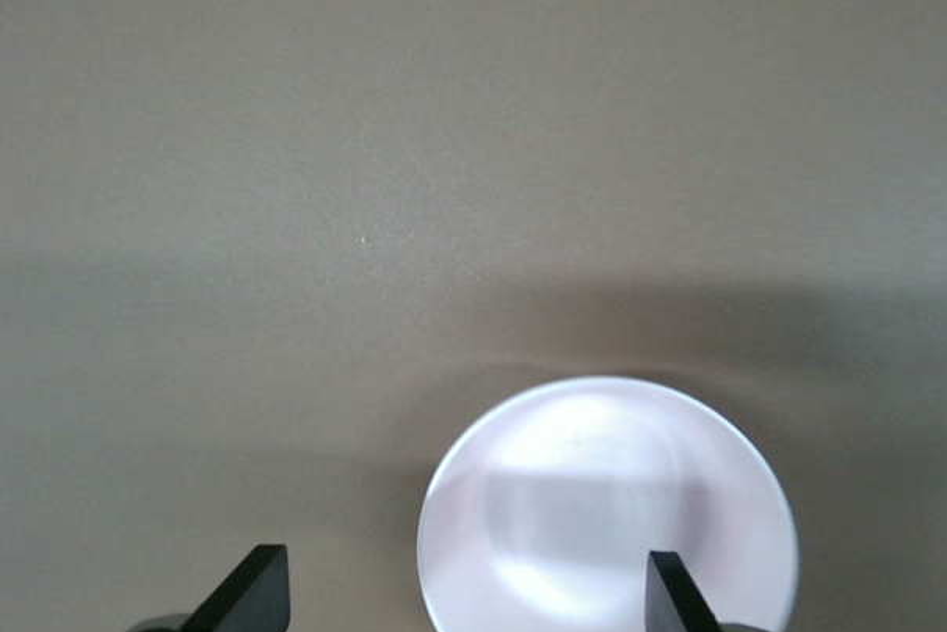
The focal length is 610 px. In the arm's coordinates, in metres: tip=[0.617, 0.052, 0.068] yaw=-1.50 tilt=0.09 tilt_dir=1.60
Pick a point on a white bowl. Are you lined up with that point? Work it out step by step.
White bowl: pixel (587, 474)
Where the gripper would land: (494, 507)
Offset right in the picture ~ 0.035 m
Offset up in the picture ~ 0.013 m
Picture right, in the arm's axes = (cos(yaw), sin(yaw)) = (cos(-1.50), sin(-1.50)) = (0.071, -0.997)
Picture up, in the arm's axes = (-sin(yaw), cos(yaw)) = (0.997, 0.071)
Move = offset right * picture right + offset up * picture up = 0.035 * (0.071, -0.997) + 0.013 * (0.997, 0.071) = (0.015, -0.034) m
Goal = tip + move = (0.617, 0.052) + (0.015, -0.034) = (0.632, 0.018) m
Distance to move = sqrt(0.015**2 + (-0.034)**2) = 0.037 m
Lined up (within 0.02 m)? 0.037 >= 0.02, so no
